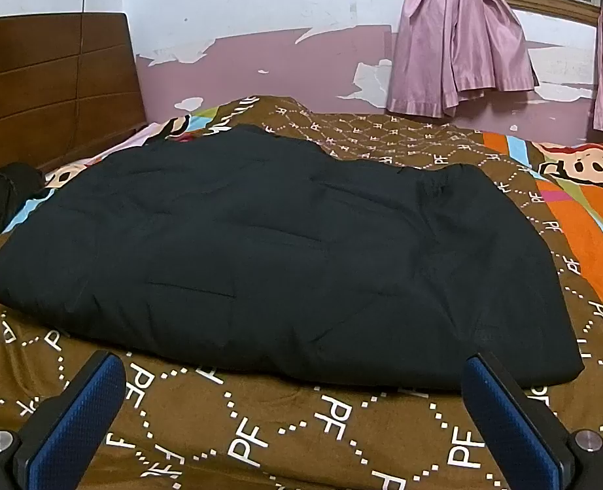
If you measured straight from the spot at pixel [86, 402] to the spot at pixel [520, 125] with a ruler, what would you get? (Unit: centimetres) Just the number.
145.9
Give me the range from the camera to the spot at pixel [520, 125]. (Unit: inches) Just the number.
47.4
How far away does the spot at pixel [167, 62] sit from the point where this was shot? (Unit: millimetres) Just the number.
1393
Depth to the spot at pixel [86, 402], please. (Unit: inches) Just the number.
3.2
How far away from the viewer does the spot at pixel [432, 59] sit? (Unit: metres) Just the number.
1.120
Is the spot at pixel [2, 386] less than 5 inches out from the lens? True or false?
False
